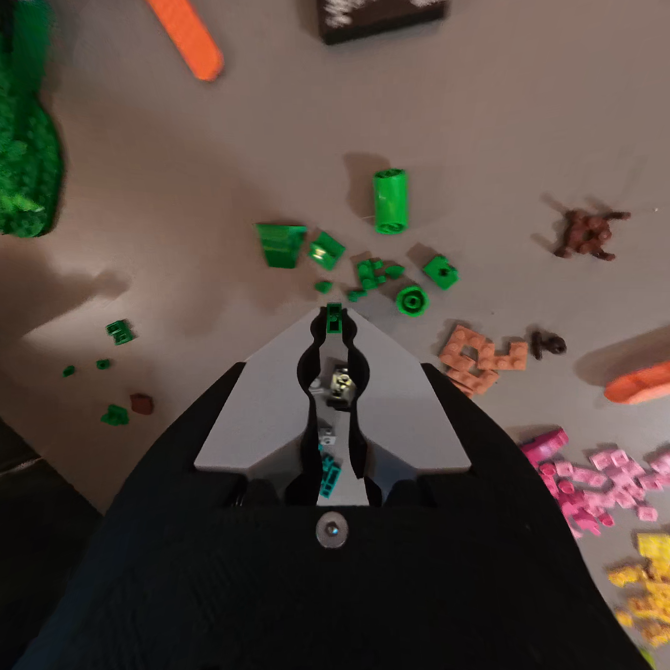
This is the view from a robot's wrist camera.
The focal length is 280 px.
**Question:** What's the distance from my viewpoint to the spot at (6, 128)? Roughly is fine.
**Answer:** The camera sees the spot at (6, 128) at a depth of 17cm.

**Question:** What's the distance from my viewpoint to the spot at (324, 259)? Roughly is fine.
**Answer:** The camera sees the spot at (324, 259) at a depth of 15cm.

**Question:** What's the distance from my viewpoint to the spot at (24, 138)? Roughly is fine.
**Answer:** The camera sees the spot at (24, 138) at a depth of 17cm.

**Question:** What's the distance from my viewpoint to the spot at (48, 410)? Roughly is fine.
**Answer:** The camera sees the spot at (48, 410) at a depth of 28cm.

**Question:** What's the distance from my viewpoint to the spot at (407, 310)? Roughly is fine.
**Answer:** The camera sees the spot at (407, 310) at a depth of 15cm.

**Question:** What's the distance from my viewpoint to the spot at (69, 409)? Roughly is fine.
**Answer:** The camera sees the spot at (69, 409) at a depth of 27cm.

